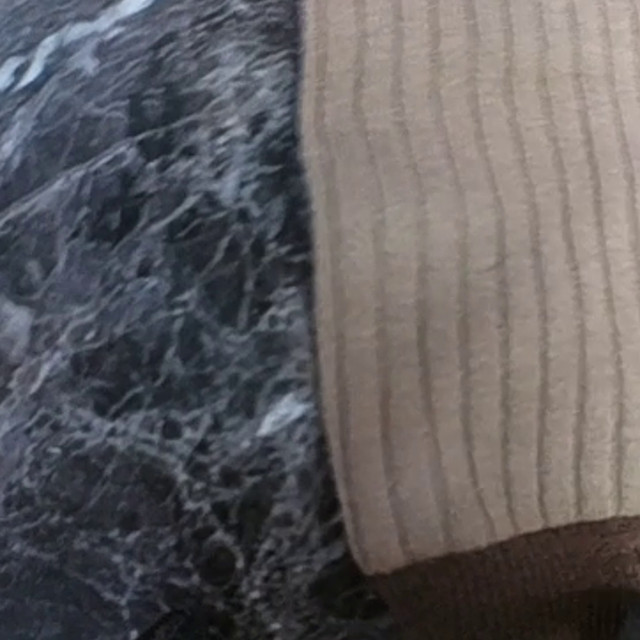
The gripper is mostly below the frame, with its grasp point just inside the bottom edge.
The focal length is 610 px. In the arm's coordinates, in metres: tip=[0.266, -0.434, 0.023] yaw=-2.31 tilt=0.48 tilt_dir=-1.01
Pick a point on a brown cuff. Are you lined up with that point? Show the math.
Brown cuff: pixel (497, 619)
Going straight down, the gripper lands at: (413, 631)
Error right in the image ≈ 0.014 m
Error up in the image ≈ 0.003 m
Image right, in the arm's axes = (cos(yaw), sin(yaw)) = (cos(-2.31), sin(-2.31)) = (-0.674, -0.739)
Image up, in the arm's axes = (-sin(yaw), cos(yaw)) = (0.739, -0.674)
Move = error right * image right + error up * image up = 0.014 * (-0.674, -0.739) + 0.003 * (0.739, -0.674) = (-0.007, -0.012) m
New position = tip + move = (0.266, -0.434) + (-0.007, -0.012) = (0.259, -0.446) m
Length of the move = sqrt((-0.007)^2 + (-0.012)^2) = 0.014 m
Lined up (within 0.02 m)? 0.014 < 0.02, so yes
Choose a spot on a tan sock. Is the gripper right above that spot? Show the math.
Tan sock: pixel (533, 251)
Going straight down, the gripper lands at: (413, 631)
Error right in the image ≈ 0.021 m
Error up in the image ≈ 0.064 m
Image right, in the arm's axes = (cos(yaw), sin(yaw)) = (cos(-2.31), sin(-2.31)) = (-0.674, -0.739)
Image up, in the arm's axes = (-sin(yaw), cos(yaw)) = (0.739, -0.674)
Move = error right * image right + error up * image up = 0.021 * (-0.674, -0.739) + 0.064 * (0.739, -0.674) = (0.033, -0.059) m
New position = tip + move = (0.266, -0.434) + (0.033, -0.059) = (0.299, -0.493) m
Length of the move = sqrt(0.033^2 + (-0.059)^2) = 0.068 m
Lined up (within 0.02 m)? 0.068 >= 0.02, so no
